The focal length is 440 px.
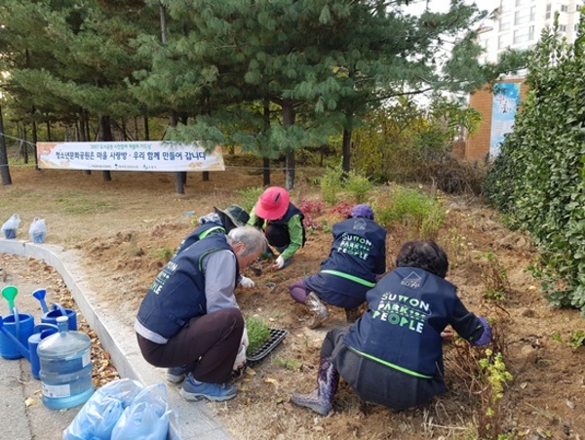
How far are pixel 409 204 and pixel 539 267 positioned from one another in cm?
164

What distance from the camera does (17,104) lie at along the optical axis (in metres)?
16.9

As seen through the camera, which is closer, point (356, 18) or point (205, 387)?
point (205, 387)

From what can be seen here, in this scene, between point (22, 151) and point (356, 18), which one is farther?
point (22, 151)

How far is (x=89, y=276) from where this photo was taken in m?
4.89

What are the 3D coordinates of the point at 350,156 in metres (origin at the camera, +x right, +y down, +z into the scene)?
(1.51, -1.65, 11.45)

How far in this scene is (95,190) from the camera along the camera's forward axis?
12891mm

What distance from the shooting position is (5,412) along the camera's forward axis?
275 cm

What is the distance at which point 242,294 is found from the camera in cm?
401

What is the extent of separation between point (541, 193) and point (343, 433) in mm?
2615

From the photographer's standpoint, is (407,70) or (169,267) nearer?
(169,267)

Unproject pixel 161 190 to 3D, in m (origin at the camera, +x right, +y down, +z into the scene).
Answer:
(-3.72, -0.83, 12.48)

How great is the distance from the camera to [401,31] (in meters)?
8.97

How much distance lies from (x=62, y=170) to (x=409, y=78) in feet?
45.5

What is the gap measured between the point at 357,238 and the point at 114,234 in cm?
495

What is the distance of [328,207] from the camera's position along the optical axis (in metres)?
6.47

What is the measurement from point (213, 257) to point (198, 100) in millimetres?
8605

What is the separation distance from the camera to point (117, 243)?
6.08m

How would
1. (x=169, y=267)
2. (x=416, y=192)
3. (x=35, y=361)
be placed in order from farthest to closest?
1. (x=416, y=192)
2. (x=35, y=361)
3. (x=169, y=267)

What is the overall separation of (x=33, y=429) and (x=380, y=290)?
218 centimetres

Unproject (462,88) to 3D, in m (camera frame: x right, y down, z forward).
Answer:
(3.09, -2.39, 8.00)

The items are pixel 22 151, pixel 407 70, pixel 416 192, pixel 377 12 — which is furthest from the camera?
pixel 22 151

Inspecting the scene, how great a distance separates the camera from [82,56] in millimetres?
10461
